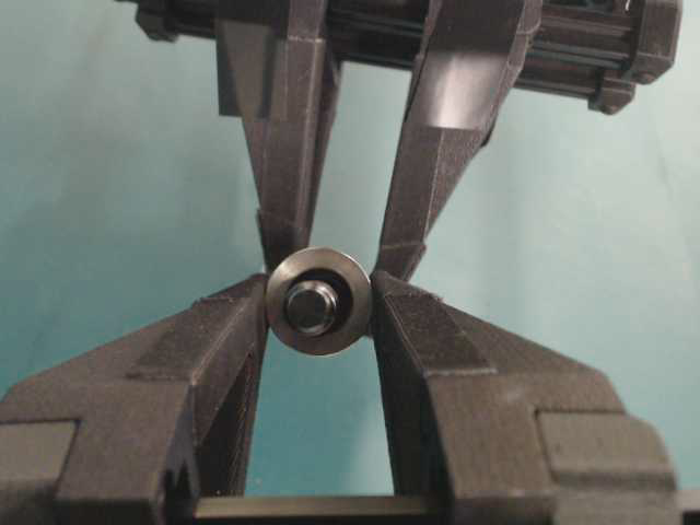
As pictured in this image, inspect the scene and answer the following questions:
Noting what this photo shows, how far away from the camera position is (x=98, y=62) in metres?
0.277

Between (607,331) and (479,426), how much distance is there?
0.213 m

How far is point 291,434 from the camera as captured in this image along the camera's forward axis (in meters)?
0.221

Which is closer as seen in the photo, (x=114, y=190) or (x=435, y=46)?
(x=435, y=46)

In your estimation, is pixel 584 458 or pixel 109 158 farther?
pixel 109 158

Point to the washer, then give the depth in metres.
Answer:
(318, 342), 0.152 metres

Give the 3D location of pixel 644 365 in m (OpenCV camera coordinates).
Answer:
(0.117, 0.041, 0.263)

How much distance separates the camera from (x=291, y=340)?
15.2 centimetres

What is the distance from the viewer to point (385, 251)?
0.141 m

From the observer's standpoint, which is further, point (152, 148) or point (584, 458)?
point (152, 148)

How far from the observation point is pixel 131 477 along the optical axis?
2.65 inches

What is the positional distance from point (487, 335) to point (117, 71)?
22.3 centimetres

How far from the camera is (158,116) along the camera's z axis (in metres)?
0.270

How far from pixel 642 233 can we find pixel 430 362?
0.779ft

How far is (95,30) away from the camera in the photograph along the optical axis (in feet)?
0.932

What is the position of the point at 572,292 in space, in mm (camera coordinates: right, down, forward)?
(93, 14, 273)

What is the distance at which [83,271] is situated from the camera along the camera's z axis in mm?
233

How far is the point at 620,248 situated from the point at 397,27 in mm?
181
